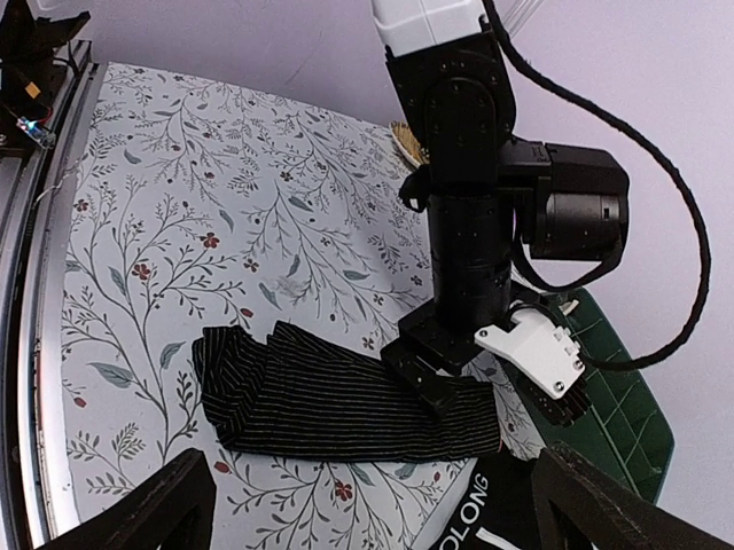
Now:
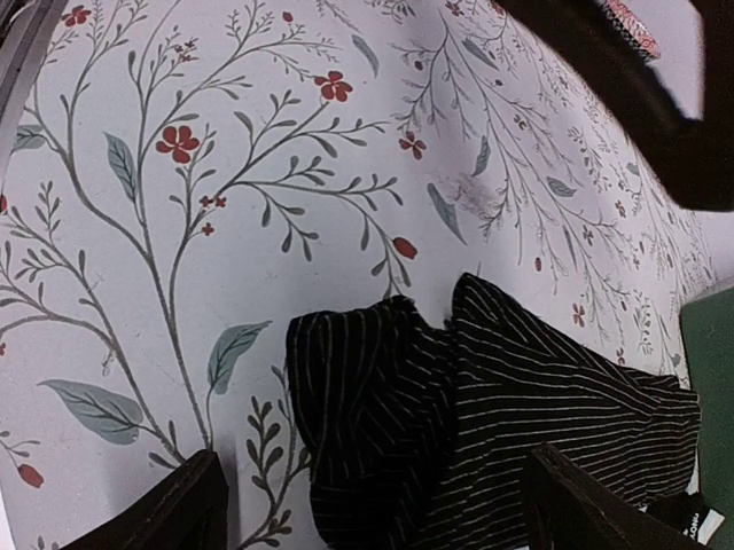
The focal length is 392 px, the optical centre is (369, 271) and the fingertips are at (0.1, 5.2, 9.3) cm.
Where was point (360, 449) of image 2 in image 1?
[223, 384]
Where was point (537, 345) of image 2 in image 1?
[323, 352]
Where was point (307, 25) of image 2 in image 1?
[196, 208]
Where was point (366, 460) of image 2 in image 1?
[226, 389]
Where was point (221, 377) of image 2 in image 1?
[165, 362]
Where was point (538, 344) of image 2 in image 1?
[324, 351]
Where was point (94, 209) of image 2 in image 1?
[108, 297]
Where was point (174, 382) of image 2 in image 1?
[146, 364]
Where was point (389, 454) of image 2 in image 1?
[236, 389]
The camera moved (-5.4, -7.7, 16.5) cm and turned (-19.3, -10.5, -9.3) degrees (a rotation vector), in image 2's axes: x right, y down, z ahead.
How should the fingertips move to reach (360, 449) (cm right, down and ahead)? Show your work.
In image 1: (223, 384)
Lens distortion: significant, but it mostly cancels in the depth
Corrected for the turn = (223, 384) rotated by (19.3, 10.5, 9.3) degrees = (299, 230)
Shift in y = 230 - 449 = -219 px
Pixels from centre = 230 - 271 = -41 px
Depth = (focal length · move down - pixels from centre · move ahead) / shift = (392 · (-7.7) - (-41) · 16.5) / (-219) = (-3018.4 - (-676.5)) / (-219) = -2341.9 / (-219) = 10.7 cm
Right of the camera ≈ -0.3 cm
Down from the camera ≈ 5.2 cm
Offset = (right, down, depth) - fingertips = (-0.3, 5.2, 10.7) - (0.1, 5.2, 9.3) = (-0.4, 0.0, 1.4) cm
Between the fingers? maybe
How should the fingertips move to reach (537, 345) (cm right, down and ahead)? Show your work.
In image 1: (323, 352)
Lens distortion: too large to triangulate
Estimated depth ≈ 15.9 cm
Right of the camera ≈ 7.4 cm
Down from the camera ≈ 3.2 cm
Offset = (right, down, depth) - fingertips = (7.4, 3.2, 15.9) - (0.1, 5.2, 9.3) = (7.3, -2.0, 6.6) cm
Between the fingers? no
